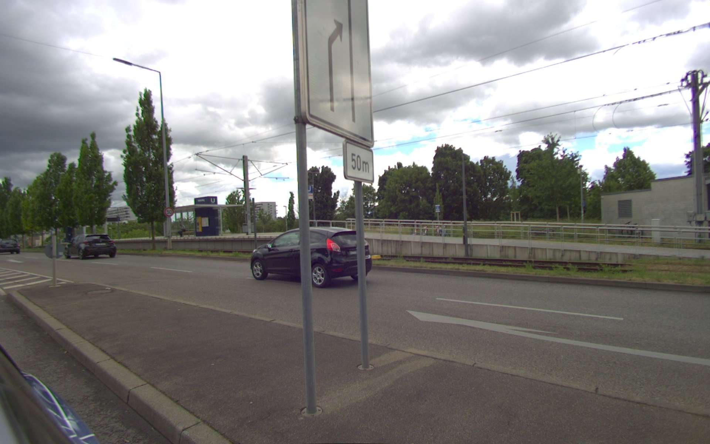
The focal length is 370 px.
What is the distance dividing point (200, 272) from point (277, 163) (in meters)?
21.2

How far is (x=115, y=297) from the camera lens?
7530 millimetres

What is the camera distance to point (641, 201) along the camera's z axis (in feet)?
86.2

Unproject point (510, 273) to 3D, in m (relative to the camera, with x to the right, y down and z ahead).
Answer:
(4.20, 1.35, 9.65)

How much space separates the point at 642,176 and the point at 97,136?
52.8 meters

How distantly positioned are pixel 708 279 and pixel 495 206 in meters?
40.7

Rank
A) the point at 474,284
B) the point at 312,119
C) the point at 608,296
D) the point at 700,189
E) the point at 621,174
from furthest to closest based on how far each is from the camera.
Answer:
the point at 621,174 > the point at 700,189 > the point at 474,284 > the point at 608,296 > the point at 312,119

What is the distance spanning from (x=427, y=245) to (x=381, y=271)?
10.6m

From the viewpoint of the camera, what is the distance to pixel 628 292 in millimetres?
7326

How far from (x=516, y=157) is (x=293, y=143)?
152 feet

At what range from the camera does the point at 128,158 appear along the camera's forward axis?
2496cm

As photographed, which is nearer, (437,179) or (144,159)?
(144,159)

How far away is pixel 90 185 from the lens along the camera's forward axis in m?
31.1

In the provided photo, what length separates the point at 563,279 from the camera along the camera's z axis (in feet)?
29.2

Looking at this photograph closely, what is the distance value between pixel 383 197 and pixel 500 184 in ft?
45.7

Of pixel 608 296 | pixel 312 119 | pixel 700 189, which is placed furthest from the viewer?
pixel 700 189

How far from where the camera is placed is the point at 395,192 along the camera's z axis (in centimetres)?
4323

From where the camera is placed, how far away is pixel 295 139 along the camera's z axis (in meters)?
2.58

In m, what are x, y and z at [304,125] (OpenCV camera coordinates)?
(-0.32, -0.64, 2.56)

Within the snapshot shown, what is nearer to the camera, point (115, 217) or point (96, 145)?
point (96, 145)

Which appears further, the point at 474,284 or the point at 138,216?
the point at 138,216

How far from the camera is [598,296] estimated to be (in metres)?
7.20

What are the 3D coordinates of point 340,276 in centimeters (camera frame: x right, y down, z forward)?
(-21, 125, 847)
